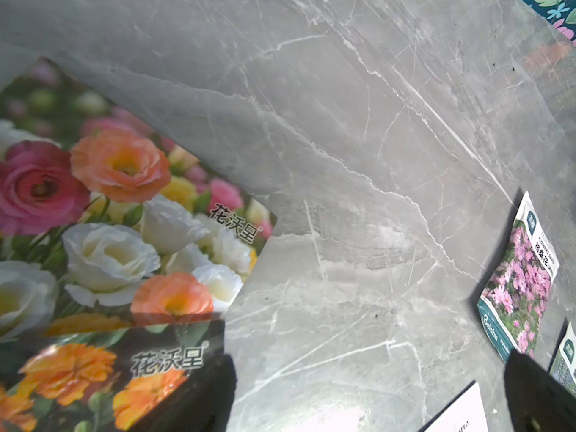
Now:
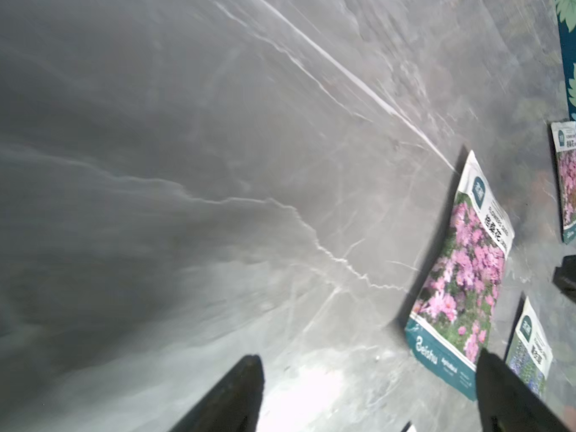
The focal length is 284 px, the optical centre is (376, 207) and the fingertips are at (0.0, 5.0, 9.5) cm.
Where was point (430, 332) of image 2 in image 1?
[493, 314]
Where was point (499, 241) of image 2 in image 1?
[546, 266]
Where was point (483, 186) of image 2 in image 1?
[535, 219]
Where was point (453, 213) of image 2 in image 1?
[512, 233]
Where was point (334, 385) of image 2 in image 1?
[431, 326]
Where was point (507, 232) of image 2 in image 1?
[553, 261]
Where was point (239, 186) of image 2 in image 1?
[394, 186]
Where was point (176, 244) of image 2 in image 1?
[367, 210]
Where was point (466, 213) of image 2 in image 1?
[521, 235]
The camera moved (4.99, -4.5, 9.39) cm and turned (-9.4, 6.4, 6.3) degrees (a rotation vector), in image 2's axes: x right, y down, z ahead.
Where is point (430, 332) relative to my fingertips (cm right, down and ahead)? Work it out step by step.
Same point in image 1: (493, 314)
Lens distortion: small
Corrected for the turn = (493, 314) rotated by (9.4, -6.4, -6.3) degrees = (461, 250)
Parallax in y = 250 - 332 = -82 px
Pixels from centre = 250 - 207 = 43 px
Depth = (focal length * move down - pixels from centre * move ahead) / parallax = (284 * (-4.5) - 43 * 9.39) / (-82) = (-1278 - 403.77) / (-82) = -1681.77 / (-82) = 20.5 cm
Right of the camera ~ 3.9 cm
Down from the camera ~ 8.5 cm
From the fingertips = (right, down, depth) - fingertips = (3.9, 8.5, 20.5) - (0.0, 5.0, 9.5) = (3.9, 3.5, 11.0) cm
Between the fingers? no
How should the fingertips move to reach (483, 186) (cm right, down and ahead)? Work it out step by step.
Same point in image 1: (535, 219)
Lens distortion: small, but non-square pixels can throw off triangulation
Depth ~ 26.8 cm
Right of the camera ~ 10.1 cm
Down from the camera ~ -1.8 cm
From the fingertips = (right, down, depth) - fingertips = (10.1, -1.8, 26.8) - (0.0, 5.0, 9.5) = (10.1, -6.8, 17.3) cm
Between the fingers? no
